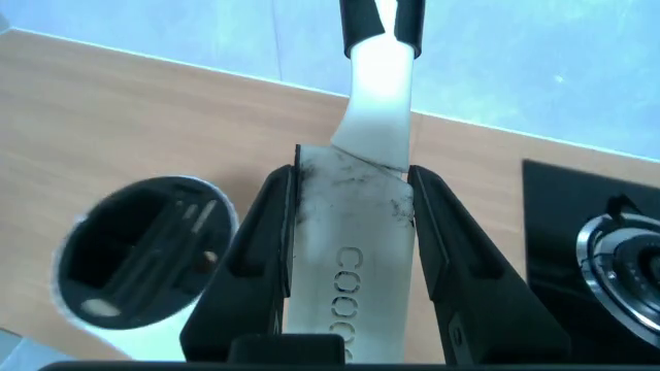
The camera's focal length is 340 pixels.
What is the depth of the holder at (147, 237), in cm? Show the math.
Physical span ≈ 16.0 cm
Endpoints: (106, 340), (173, 176)
Apparent span = √((173 − 106)² + (340 − 176)²) = 177 px
Distance from the camera = focal length × physical span / apparent span = 340 × 16.0 / 177 = 30.7 cm
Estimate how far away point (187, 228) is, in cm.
31.3
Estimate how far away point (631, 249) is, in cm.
48.7
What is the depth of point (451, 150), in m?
0.65
